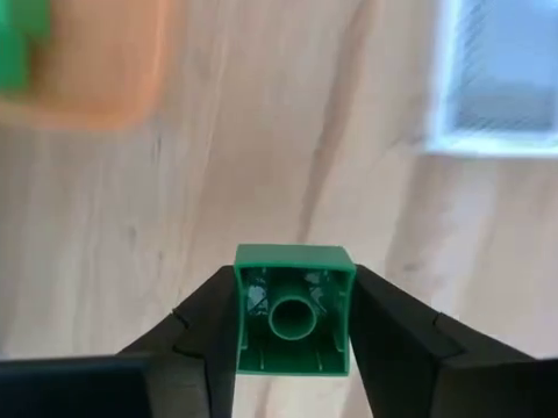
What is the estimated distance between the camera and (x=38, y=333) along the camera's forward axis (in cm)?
16.3

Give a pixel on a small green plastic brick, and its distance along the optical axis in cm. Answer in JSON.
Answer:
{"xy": [293, 309], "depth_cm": 10.3}

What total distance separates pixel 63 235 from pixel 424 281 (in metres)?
0.17

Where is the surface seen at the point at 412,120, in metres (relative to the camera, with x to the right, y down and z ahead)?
(0.059, -0.039, 0.171)

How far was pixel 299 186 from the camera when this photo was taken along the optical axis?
169mm

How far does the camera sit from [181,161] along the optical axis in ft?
0.52

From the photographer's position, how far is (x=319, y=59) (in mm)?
160

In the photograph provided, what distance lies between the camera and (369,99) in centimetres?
16.6

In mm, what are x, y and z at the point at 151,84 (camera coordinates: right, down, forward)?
(-52, -51, 151)

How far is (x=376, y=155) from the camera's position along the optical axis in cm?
17.2

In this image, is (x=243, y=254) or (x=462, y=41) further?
(x=462, y=41)

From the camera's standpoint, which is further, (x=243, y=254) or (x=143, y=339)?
(x=243, y=254)

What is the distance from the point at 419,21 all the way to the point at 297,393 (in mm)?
182

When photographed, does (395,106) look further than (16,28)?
Yes

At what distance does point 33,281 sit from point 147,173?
0.07 meters

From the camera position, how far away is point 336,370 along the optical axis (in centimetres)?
10.1

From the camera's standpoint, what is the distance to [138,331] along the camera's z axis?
17.1 centimetres

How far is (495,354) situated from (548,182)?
0.538ft
